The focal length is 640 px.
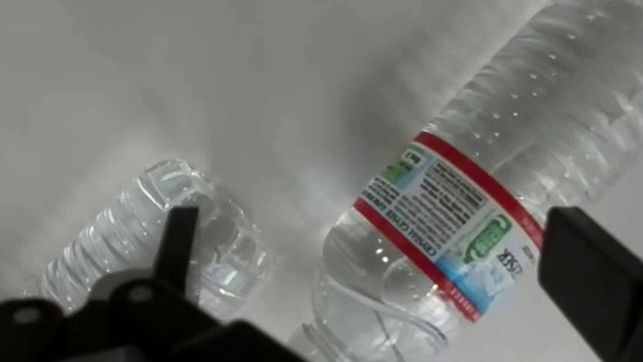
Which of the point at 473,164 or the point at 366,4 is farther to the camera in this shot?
the point at 366,4

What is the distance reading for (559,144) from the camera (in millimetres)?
234

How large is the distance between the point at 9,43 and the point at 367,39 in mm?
160

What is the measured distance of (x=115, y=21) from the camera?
10.72 inches

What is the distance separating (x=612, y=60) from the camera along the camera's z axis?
237mm

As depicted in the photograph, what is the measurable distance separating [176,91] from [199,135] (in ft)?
0.073

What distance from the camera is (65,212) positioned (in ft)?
0.906

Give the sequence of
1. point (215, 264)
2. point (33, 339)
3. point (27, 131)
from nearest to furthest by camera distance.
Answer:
point (33, 339) → point (215, 264) → point (27, 131)

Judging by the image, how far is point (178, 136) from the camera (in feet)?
0.916

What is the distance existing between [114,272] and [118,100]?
0.090 metres

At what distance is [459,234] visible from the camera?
0.228 meters

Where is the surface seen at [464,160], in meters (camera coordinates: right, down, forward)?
(0.050, -0.007, 0.233)

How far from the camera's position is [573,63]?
238 millimetres

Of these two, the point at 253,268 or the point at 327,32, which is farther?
the point at 327,32

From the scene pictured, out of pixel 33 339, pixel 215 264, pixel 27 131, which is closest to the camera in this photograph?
pixel 33 339

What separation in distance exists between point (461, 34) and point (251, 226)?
5.11 inches

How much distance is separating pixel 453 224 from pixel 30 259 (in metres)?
0.184

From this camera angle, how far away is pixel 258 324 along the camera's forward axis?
288mm

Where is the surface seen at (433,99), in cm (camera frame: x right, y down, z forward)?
(4.9, -3.7, 29.0)

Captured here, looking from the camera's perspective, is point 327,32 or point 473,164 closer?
point 473,164

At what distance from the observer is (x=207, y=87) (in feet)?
0.916

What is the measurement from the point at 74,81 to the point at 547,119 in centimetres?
19.4

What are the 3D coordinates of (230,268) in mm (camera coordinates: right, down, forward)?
(-33, 31, 228)
